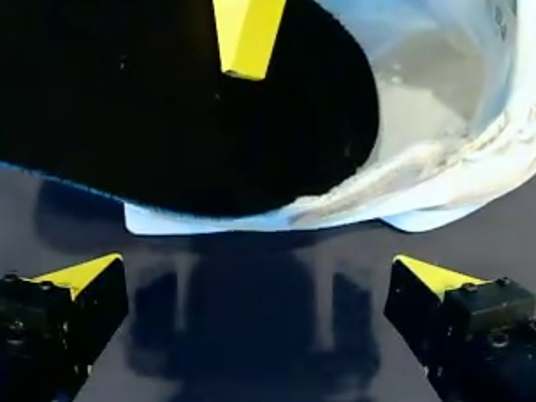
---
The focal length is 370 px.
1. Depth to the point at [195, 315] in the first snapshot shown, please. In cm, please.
19.3 centimeters
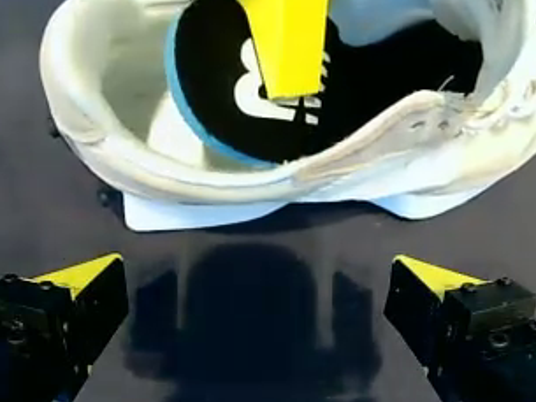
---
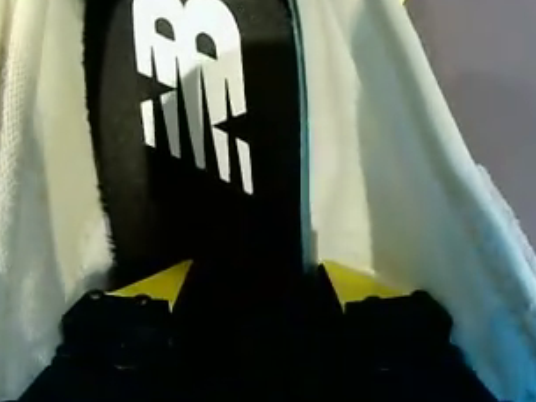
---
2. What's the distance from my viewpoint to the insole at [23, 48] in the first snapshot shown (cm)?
5.4 centimeters
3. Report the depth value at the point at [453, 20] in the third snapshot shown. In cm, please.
12.4 centimeters
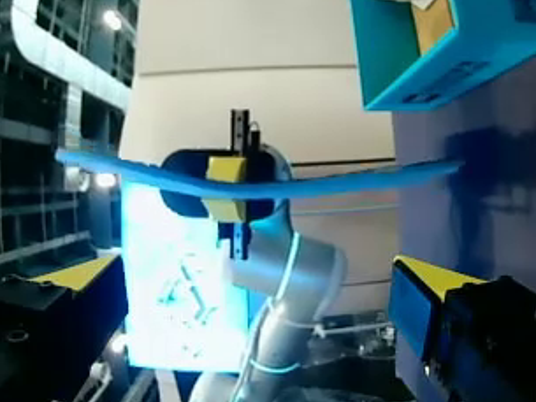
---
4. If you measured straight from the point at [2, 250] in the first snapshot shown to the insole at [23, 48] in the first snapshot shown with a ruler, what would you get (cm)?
19.6 centimeters
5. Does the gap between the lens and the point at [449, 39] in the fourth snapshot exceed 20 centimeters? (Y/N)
Y
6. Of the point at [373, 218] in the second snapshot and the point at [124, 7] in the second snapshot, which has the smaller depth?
the point at [124, 7] in the second snapshot
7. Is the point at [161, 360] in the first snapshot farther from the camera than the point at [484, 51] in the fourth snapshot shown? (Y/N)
N
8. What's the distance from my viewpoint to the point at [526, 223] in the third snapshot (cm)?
14.0 centimeters
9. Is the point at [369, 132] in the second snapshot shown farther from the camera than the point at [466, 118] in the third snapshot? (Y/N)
N
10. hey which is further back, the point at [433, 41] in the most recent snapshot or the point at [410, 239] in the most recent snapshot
the point at [410, 239] in the most recent snapshot
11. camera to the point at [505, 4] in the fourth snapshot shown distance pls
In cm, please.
28.6 centimeters
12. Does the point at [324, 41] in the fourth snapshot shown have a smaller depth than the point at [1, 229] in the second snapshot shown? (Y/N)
N
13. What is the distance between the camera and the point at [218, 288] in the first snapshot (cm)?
19.5 centimeters
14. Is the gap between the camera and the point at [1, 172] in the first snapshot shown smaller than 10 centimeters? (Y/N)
N
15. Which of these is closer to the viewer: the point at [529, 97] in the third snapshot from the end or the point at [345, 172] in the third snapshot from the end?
the point at [345, 172] in the third snapshot from the end
